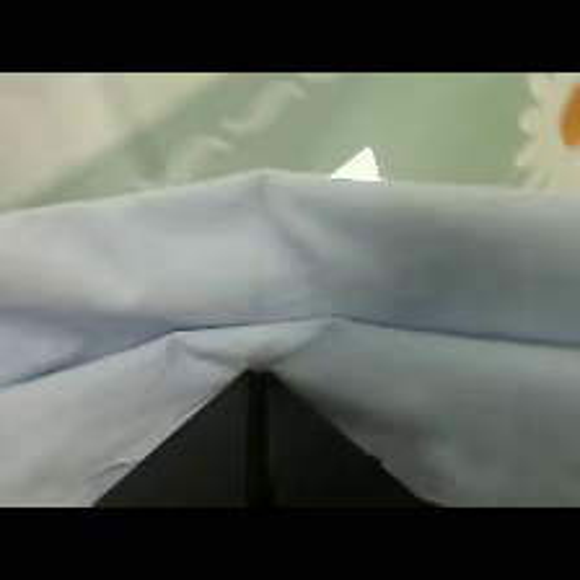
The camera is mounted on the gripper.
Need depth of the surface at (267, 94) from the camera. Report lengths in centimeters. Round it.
21 cm

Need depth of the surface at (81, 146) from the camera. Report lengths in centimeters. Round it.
18 cm

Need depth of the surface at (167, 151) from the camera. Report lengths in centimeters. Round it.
19 cm

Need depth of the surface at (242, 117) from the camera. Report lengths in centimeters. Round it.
21 cm

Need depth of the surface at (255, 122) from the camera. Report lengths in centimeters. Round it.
21 cm

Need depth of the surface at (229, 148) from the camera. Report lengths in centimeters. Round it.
21 cm

